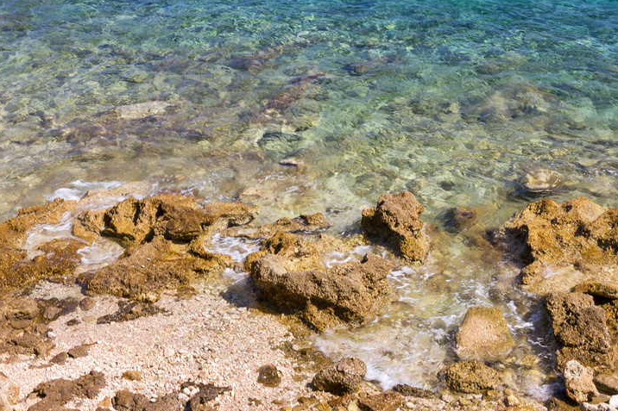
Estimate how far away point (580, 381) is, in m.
3.75
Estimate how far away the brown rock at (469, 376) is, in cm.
391.2
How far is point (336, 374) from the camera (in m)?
3.86
